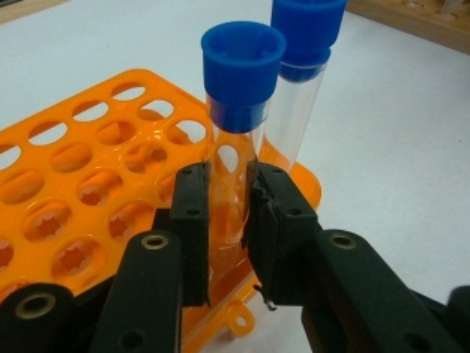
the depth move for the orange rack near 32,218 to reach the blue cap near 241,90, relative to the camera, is closer
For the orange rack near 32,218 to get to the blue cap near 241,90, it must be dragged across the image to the right.
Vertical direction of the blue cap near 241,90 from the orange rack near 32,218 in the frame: up
